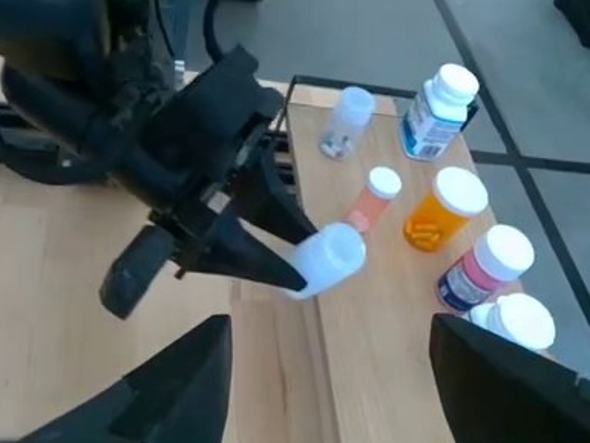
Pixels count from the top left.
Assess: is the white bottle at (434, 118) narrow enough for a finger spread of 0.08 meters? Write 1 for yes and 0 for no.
1

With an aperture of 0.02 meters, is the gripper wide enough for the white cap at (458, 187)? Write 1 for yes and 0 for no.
0

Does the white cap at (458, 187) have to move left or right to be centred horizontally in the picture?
left

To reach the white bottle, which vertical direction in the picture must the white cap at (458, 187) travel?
up

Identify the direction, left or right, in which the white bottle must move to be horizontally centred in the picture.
left

